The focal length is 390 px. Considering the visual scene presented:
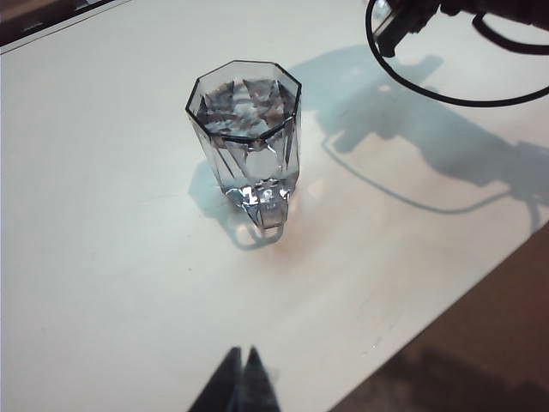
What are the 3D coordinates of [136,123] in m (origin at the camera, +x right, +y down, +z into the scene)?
(-0.150, -0.087, 0.405)

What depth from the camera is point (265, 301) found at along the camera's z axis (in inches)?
11.49

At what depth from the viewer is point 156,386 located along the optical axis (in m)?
0.26

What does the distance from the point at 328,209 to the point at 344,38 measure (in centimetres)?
24.0

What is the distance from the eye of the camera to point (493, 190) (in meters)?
0.33

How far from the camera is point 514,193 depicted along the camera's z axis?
32.9 cm

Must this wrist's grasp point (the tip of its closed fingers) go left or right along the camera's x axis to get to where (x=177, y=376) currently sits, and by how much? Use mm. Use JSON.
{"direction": "left", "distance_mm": 62}

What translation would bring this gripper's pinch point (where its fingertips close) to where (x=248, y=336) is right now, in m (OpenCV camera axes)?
(-0.015, 0.055, 0.184)

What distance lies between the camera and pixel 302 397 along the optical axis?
0.836 ft

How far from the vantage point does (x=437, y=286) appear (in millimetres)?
290

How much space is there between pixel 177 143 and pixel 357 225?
0.634 ft

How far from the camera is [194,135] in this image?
15.37 inches

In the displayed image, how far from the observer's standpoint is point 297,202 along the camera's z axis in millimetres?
338

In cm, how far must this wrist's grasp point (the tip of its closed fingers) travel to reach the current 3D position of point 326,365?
18.7

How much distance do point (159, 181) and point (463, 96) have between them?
31.1 cm

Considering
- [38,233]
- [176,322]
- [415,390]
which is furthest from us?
[38,233]

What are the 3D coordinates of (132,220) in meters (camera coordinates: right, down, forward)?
(-0.130, 0.011, 0.339)

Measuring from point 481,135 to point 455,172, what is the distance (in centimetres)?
5.5

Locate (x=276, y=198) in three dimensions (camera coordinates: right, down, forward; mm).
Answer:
(-4, -7, 304)

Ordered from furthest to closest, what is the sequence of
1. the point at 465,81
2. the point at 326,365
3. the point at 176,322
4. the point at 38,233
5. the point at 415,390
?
1. the point at 465,81
2. the point at 38,233
3. the point at 415,390
4. the point at 176,322
5. the point at 326,365

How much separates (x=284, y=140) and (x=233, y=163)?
3.8cm

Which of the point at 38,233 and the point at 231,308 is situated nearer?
the point at 231,308

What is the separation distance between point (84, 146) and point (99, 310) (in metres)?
0.18

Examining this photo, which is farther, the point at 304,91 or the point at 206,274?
the point at 304,91

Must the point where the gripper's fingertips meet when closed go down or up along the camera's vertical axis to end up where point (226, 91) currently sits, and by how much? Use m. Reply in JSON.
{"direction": "up", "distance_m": 0.125}

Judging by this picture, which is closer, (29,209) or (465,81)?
(29,209)

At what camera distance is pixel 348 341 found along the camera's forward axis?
272 mm
